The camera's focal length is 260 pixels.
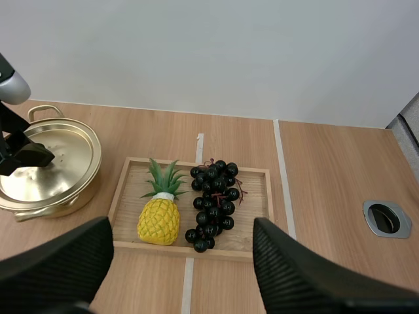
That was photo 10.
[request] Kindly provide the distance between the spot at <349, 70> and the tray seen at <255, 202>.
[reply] 29.7 cm.
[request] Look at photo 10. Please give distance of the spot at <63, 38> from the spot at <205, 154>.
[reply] 32.1 cm.
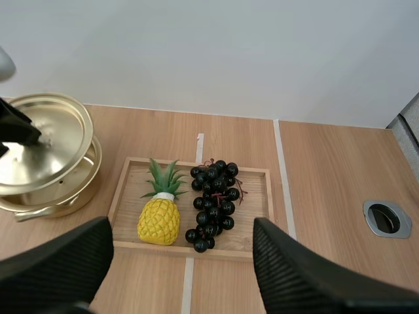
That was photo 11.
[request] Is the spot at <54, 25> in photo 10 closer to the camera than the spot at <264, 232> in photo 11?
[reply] No.
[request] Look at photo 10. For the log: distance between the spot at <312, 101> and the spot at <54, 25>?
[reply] 49.1 cm.
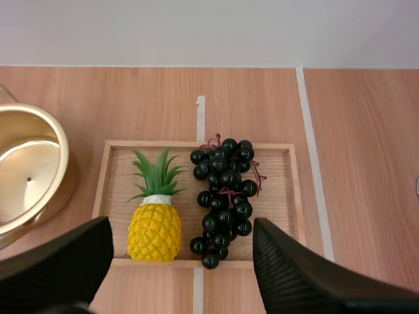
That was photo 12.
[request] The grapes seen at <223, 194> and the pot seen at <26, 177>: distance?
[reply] 27.5 cm.
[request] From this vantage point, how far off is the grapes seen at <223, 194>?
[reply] 29.4 cm.
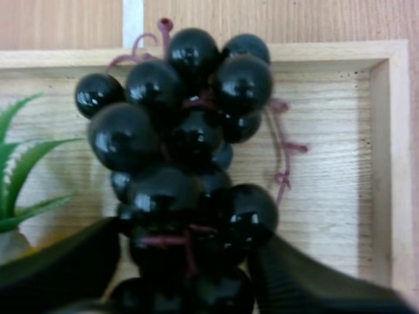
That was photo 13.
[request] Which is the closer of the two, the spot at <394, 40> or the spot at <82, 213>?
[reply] The spot at <394, 40>.
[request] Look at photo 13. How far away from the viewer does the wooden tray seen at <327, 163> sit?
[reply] 12.3 cm.
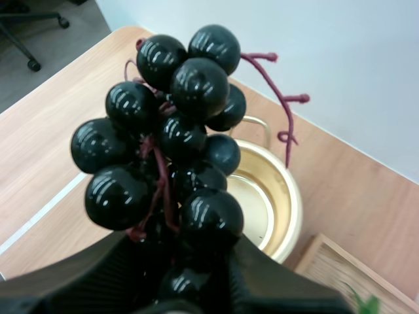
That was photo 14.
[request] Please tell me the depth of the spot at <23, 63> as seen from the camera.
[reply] 144.8 cm.
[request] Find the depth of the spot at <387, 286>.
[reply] 27.7 cm.
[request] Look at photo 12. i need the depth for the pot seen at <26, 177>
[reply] 34.8 cm.
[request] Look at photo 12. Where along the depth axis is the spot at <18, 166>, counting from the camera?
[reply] 35.1 cm.
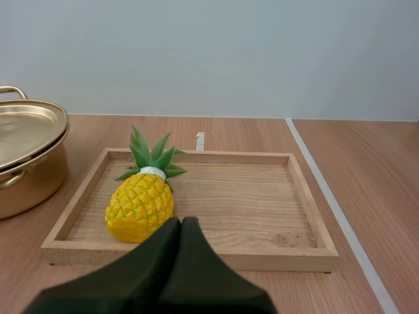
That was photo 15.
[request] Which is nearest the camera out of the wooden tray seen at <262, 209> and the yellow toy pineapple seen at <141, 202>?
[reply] The yellow toy pineapple.
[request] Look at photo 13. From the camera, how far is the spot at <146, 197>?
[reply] 6.7 cm.
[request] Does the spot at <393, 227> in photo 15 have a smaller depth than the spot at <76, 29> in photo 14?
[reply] Yes.
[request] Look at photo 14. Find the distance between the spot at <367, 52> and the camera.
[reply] 26.3 cm.
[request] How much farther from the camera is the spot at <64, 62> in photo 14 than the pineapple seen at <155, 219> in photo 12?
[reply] 115.4 cm.
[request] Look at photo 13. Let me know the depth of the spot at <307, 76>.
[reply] 12.3 cm.
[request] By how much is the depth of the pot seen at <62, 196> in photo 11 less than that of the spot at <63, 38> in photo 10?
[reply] 7.8 cm.
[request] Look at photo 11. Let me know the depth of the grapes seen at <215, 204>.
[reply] 39.8 cm.
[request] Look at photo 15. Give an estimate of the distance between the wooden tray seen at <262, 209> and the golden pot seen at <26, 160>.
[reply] 24.6 cm.
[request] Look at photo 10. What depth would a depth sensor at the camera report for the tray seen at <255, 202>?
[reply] 43.8 cm.
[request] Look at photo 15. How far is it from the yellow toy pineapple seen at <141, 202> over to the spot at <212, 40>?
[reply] 30.3 cm.
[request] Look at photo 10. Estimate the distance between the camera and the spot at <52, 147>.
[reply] 39.7 cm.
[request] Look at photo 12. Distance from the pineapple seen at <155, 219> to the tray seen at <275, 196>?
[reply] 16.0 cm.
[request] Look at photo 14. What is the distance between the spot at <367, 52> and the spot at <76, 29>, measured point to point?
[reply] 176.3 cm.
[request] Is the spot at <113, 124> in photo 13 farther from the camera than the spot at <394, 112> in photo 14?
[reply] No.
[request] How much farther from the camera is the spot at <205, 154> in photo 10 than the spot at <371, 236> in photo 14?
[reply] 18.0 cm.
